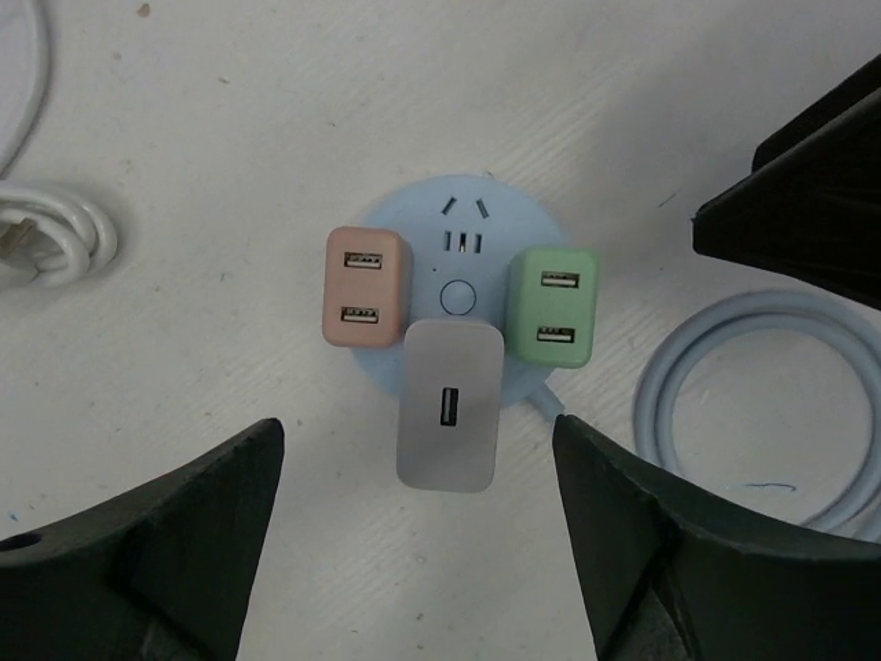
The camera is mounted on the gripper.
For the grey plug located at (x=449, y=406) versus the round blue socket in the camera frame, the vertical direction is down.
Left/right direction to push the tan plug located at (x=365, y=285) to the green plug located at (x=555, y=307): right.
With respect to the round blue socket, the fingertips show up on the left side of the frame.
In image terms, the vertical direction the tan plug located at (x=365, y=285) must move to reach the grey plug located at (x=449, y=406) is down.
Pushing the grey plug located at (x=449, y=406) to the round blue socket moves it, in depth from the camera, farther
